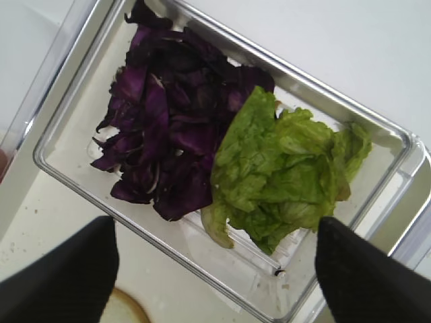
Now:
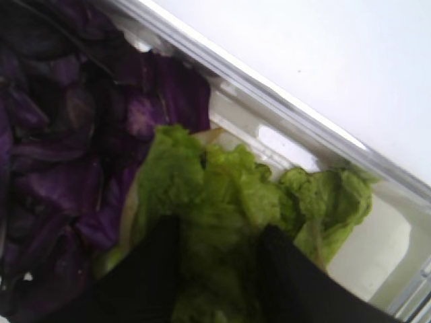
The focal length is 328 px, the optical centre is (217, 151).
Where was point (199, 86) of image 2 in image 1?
[269, 82]
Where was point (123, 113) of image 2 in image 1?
[226, 99]
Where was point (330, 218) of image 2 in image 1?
[348, 155]
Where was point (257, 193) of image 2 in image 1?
[303, 132]
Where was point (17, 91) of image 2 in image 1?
[178, 86]
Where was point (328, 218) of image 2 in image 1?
[347, 155]
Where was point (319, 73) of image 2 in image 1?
[338, 74]
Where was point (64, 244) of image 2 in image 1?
[195, 171]
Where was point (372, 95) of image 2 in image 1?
[372, 86]
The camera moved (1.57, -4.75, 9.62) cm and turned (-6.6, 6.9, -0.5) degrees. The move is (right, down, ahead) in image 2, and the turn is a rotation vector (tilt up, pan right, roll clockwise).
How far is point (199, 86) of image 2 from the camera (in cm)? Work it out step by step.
Match in image 1: (269, 82)
Lens distortion: small
Without the rotation = (269, 82) rotated by (6.6, -6.9, 0.5) degrees = (231, 43)
Disparity in y = 43 − 86 = -43 px
Pixels from centre = 43 − 151 = -108 px
Depth = (focal length × move down − pixels from centre × move ahead) ÷ disparity = (328 × (-4.75) − (-108) × 9.62) ÷ (-43) = (-1558 − (-1038.96)) ÷ (-43) = -519.04 ÷ (-43) = 12.1 cm
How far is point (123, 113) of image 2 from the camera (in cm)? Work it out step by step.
Match in image 1: (226, 99)
Lens distortion: small
Without the rotation = (226, 99) rotated by (6.6, -6.9, 0.5) degrees = (187, 59)
Disparity in x = 187 − 123 = 64 px
Pixels from centre = 187 − 217 = -30 px
Depth = (focal length × move right − pixels from centre × move ahead) ÷ disparity = (328 × 1.57 − (-30) × 9.62) ÷ 64 = (514.96 − (-288.6)) ÷ 64 = 803.56 ÷ 64 = 12.6 cm
